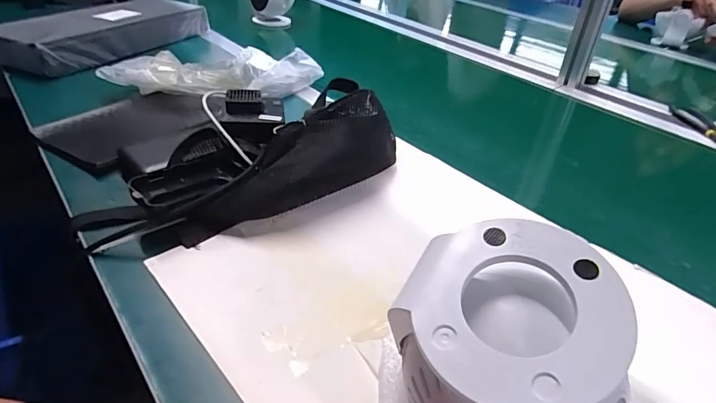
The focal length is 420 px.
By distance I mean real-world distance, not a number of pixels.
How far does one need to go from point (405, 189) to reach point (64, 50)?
0.606 m

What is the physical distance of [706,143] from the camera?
0.652 metres

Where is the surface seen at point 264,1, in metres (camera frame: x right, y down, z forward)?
(-0.225, -0.481, 1.040)

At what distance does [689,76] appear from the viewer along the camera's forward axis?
3.724 ft

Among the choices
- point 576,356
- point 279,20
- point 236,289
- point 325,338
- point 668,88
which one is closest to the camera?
point 576,356

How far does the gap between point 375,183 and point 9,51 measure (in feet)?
2.078

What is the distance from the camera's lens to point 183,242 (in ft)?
1.297

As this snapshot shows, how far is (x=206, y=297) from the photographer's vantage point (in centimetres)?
34.3

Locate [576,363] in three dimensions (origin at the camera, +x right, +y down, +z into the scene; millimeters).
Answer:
(86, 64, 162)

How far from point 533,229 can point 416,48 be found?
0.974 meters

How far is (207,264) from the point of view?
14.80 inches

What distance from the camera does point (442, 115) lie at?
1170mm

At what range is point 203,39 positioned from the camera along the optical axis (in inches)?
35.96

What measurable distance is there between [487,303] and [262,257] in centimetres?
23.6

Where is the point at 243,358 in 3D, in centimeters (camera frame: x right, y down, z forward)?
(-8.0, 11.1, 30.4)

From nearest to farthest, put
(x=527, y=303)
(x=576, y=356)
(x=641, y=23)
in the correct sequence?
(x=576, y=356) < (x=527, y=303) < (x=641, y=23)

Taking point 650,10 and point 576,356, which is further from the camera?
point 650,10

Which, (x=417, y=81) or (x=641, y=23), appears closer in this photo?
(x=417, y=81)

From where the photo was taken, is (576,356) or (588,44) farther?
(588,44)

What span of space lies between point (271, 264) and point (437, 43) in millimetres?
826

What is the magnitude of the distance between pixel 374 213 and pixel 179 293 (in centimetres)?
20.3

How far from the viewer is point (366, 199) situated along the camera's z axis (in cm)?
47.1

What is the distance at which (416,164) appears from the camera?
53.4 centimetres
